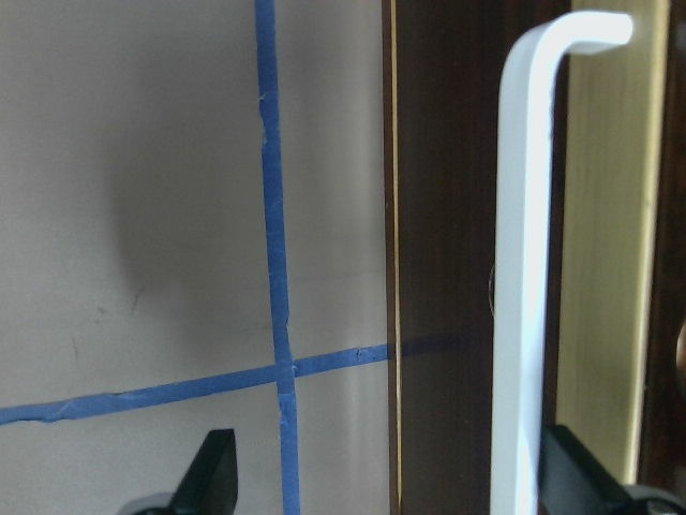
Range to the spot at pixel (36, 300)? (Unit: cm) 23.0 centimeters
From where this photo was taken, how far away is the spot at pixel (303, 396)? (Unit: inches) 11.2 inches
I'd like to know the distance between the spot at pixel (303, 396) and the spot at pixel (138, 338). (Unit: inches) 3.8 inches
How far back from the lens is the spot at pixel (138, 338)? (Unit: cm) 24.8 centimeters
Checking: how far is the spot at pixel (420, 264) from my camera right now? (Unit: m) 0.250 meters
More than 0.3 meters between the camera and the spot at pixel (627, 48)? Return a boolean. false
